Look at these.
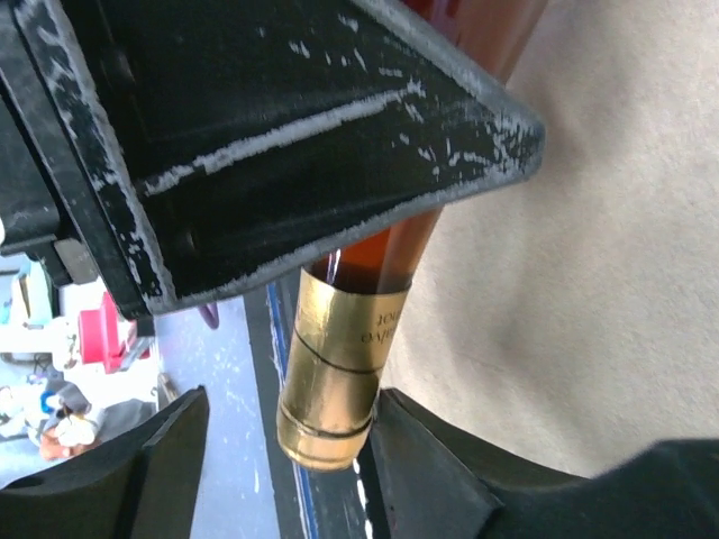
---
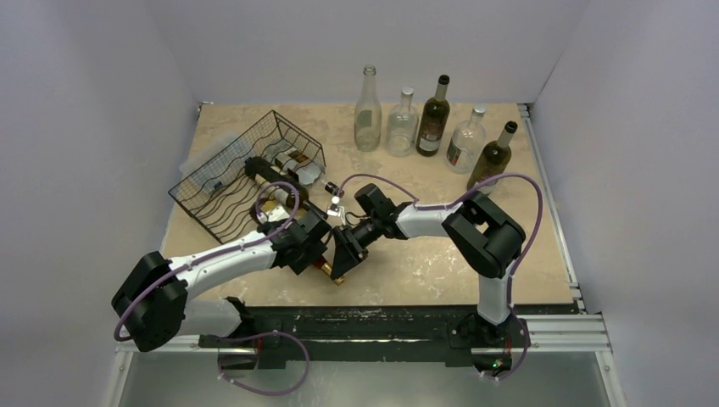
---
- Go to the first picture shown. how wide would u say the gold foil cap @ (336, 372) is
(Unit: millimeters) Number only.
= 25
